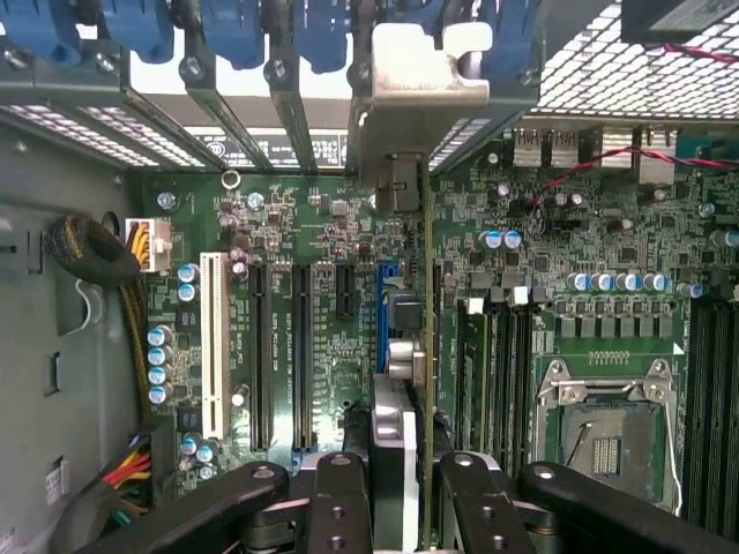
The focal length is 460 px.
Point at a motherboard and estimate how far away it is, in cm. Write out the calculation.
Position in the image: (568, 285)
Edges: (149, 314), (689, 333)
Span in pixels = sqrt((689 - 149)^2 + (333 - 314)^2) = 540 px
True span: about 27.4 cm
Distance from the camera = focal length * true span / span in pixels = 460 * 27.4 / 540 = 23.3 cm
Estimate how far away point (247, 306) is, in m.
0.22
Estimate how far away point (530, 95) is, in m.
0.11
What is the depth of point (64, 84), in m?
0.11
